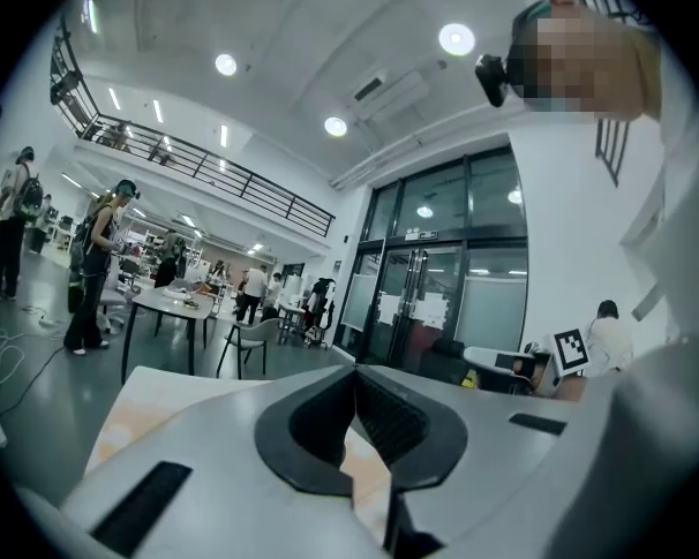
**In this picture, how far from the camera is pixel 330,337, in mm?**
4011 millimeters

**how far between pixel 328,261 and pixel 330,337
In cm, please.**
207.5 centimeters

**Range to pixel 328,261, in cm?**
483.9 centimeters

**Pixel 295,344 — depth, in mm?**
3536 millimeters

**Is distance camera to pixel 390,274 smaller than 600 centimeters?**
yes

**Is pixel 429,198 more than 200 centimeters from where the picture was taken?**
yes

